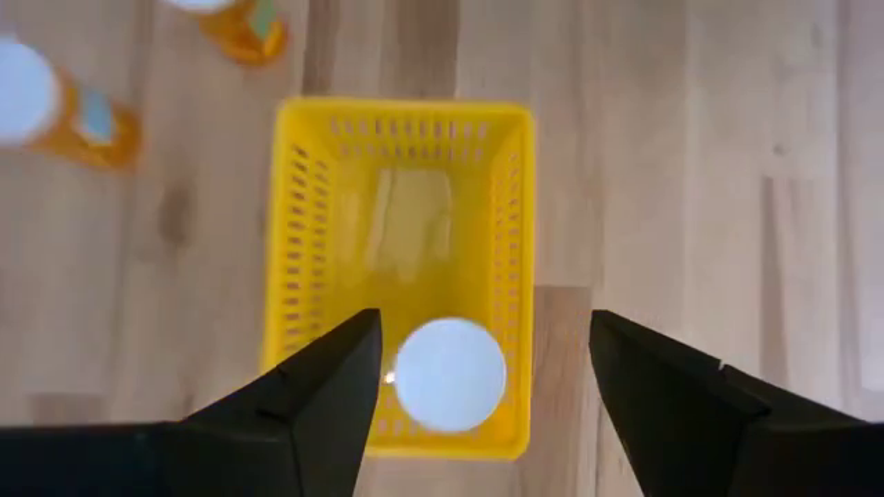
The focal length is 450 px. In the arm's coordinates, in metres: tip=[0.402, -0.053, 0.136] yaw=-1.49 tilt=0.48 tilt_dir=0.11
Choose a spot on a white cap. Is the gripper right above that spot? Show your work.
White cap: pixel (449, 374)
Where the gripper would land: (474, 314)
Gap right in the picture ≈ -0.013 m
Gap up in the picture ≈ -0.022 m
Picture right, in the arm's axes = (cos(yaw), sin(yaw)) = (cos(-1.49), sin(-1.49)) = (0.081, -0.997)
Picture up, in the arm's axes = (-sin(yaw), cos(yaw)) = (0.997, 0.081)
Move = gap right · picture right + gap up · picture up = -0.013 · (0.081, -0.997) + (-0.022) · (0.997, 0.081) = (-0.023, 0.011) m
New position = tip + move = (0.402, -0.053) + (-0.023, 0.011) = (0.379, -0.042) m
Distance to move = √((-0.023)² + 0.011²) = 0.025 m
Lined up (within 0.02 m)? 0.025 ≥ 0.02, so no
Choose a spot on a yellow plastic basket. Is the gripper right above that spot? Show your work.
Yellow plastic basket: pixel (404, 200)
Where the gripper would land: (474, 314)
Gap right in the picture ≈ -0.039 m
Gap up in the picture ≈ 0.063 m
Picture right, in the arm's axes = (cos(yaw), sin(yaw)) = (cos(-1.49), sin(-1.49)) = (0.081, -0.997)
Picture up, in the arm's axes = (-sin(yaw), cos(yaw)) = (0.997, 0.081)
Move = gap right · picture right + gap up · picture up = -0.039 · (0.081, -0.997) + 0.063 · (0.997, 0.081) = (0.060, 0.044) m
New position = tip + move = (0.402, -0.053) + (0.060, 0.044) = (0.462, -0.009) m
Distance to move = √(0.060² + 0.044²) = 0.074 m
Lined up (within 0.02 m)? 0.074 ≥ 0.02, so no
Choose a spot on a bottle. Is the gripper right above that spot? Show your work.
Bottle: pixel (62, 122)
Where the gripper would land: (474, 314)
Gap right in the picture ≈ -0.187 m
Gap up in the picture ≈ 0.086 m
Picture right, in the arm's axes = (cos(yaw), sin(yaw)) = (cos(-1.49), sin(-1.49)) = (0.081, -0.997)
Picture up, in the arm's axes = (-sin(yaw), cos(yaw)) = (0.997, 0.081)
Move = gap right · picture right + gap up · picture up = -0.187 · (0.081, -0.997) + 0.086 · (0.997, 0.081) = (0.071, 0.193) m
New position = tip + move = (0.402, -0.053) + (0.071, 0.193) = (0.473, 0.140) m
Distance to move = √(0.071² + 0.193²) = 0.206 m
Lined up (within 0.02 m)? 0.206 ≥ 0.02, so no
